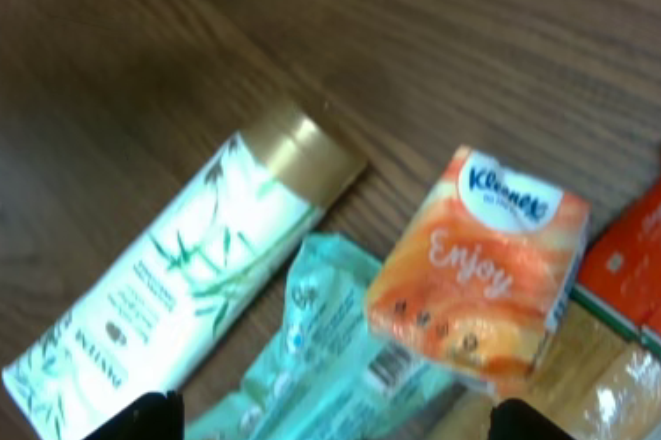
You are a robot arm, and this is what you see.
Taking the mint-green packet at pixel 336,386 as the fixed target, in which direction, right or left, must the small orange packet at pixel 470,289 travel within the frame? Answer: left
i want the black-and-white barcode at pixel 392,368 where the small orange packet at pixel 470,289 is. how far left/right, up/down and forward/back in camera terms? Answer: right 0.9 inches; up 1.3 inches; back 0.8 inches
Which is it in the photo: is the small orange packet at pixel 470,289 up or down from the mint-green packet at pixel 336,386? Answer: up
